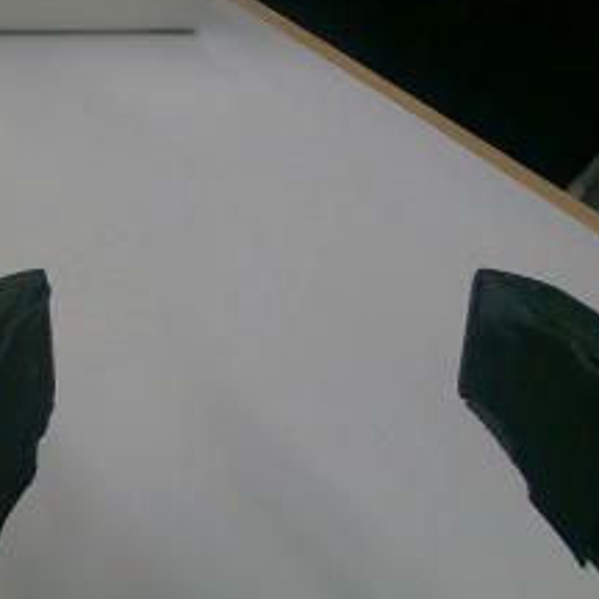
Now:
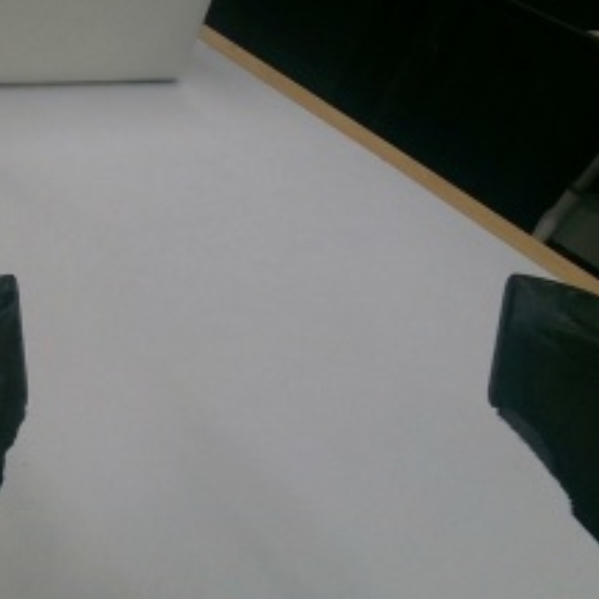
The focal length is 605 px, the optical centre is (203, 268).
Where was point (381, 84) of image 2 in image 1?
[405, 45]
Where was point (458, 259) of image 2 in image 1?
[488, 213]
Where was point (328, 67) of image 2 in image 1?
[351, 28]
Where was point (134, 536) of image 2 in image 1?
[157, 477]
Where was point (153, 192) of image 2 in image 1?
[174, 141]
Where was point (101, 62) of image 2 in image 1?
[119, 10]
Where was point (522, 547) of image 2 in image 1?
hidden
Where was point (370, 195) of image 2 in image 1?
[396, 148]
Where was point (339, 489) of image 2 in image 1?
[366, 436]
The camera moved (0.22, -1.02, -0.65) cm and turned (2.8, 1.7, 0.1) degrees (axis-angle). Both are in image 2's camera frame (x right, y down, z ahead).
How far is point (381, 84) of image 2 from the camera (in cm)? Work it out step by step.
Match in image 1: (405, 45)
Lens distortion: small
With the camera's turn undone = (405, 45) rotated by (-2.8, -1.7, -0.1) degrees = (382, 80)
Disparity in y = 80 - 84 = -4 px, too small to triangulate
Depth: about 156.3 cm
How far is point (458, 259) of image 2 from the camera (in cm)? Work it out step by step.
Match in image 1: (488, 213)
Lens distortion: small
With the camera's turn undone = (488, 213) rotated by (-2.8, -1.7, -0.1) degrees = (465, 243)
Disparity in y = 243 - 259 = -16 px
Pixels from centre = 243 - 268 = -25 px
Depth = (focal length * move down - pixels from centre * move ahead) / disparity = (605 * (-1.02) - (-25) * (-0.65)) / (-16) = (-617.1 - 16.25) / (-16) = -633.35 / (-16) = 39.6 cm
